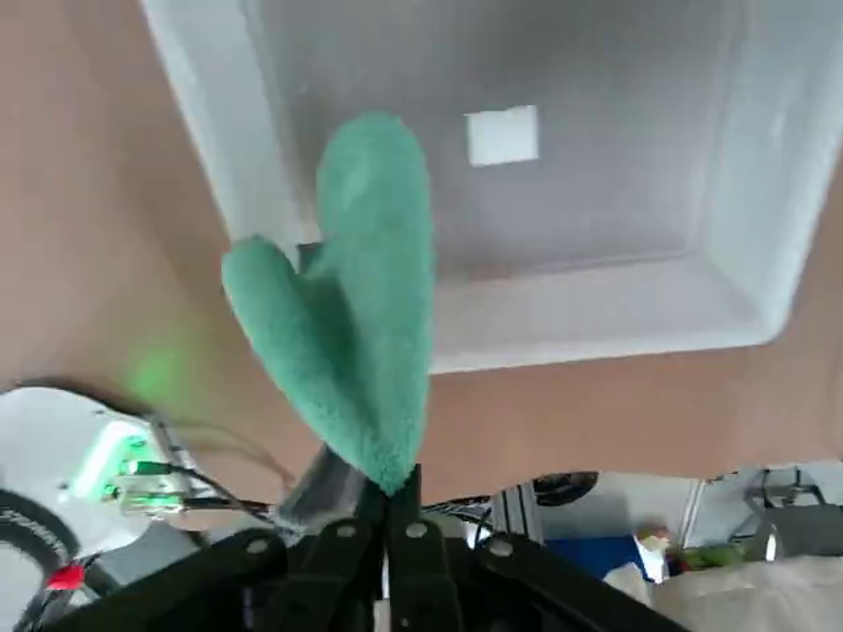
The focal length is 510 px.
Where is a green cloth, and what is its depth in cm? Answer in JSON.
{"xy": [337, 328], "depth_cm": 16.7}
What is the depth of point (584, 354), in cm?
33.8
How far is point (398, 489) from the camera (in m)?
0.134
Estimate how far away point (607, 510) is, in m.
1.705
